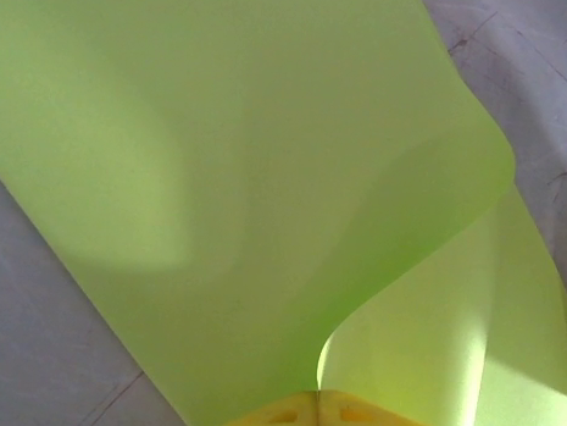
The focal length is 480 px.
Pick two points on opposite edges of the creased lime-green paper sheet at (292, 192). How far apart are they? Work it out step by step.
True size ≈ 9.5 cm
Endpoints: (112, 327), (455, 72)
Size in the image = √((455 − 112)² + (327 − 72)²) = 427 px
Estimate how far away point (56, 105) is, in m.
0.083
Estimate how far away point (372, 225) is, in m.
0.107
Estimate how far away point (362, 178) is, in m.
0.106
